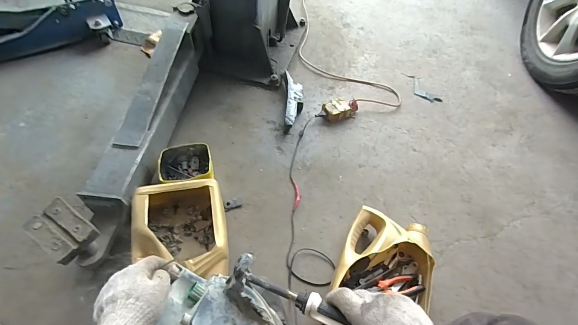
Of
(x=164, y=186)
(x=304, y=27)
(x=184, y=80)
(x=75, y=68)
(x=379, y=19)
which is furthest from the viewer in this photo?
(x=379, y=19)

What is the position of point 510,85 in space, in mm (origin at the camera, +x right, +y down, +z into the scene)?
(925, -320, 1261)

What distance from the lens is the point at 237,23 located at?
1091 mm

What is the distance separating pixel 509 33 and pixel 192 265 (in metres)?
1.77

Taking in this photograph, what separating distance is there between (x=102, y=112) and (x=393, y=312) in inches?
42.29

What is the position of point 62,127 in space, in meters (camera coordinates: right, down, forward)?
(-0.711, -0.109, 0.950)

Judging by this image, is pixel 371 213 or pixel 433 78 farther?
pixel 433 78

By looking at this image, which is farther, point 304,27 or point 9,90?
point 304,27

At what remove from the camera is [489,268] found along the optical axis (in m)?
0.76

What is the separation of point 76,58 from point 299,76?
34.34 inches

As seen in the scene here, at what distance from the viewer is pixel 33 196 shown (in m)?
0.82

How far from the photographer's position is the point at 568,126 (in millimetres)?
1089

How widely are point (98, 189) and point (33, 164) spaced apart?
1.120 ft

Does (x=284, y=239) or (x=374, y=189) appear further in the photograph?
(x=374, y=189)

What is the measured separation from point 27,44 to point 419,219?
1483 millimetres

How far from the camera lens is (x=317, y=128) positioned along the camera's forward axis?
3.404 ft

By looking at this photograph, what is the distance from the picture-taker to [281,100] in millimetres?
1119

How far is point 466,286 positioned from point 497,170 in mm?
431

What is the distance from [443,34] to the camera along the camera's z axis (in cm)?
147.2

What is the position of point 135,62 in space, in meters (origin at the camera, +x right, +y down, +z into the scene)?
(-0.611, -0.397, 1.200)

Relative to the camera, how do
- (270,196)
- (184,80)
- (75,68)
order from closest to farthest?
(270,196), (184,80), (75,68)

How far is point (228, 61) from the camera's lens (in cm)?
114.4

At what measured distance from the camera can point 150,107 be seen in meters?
0.84
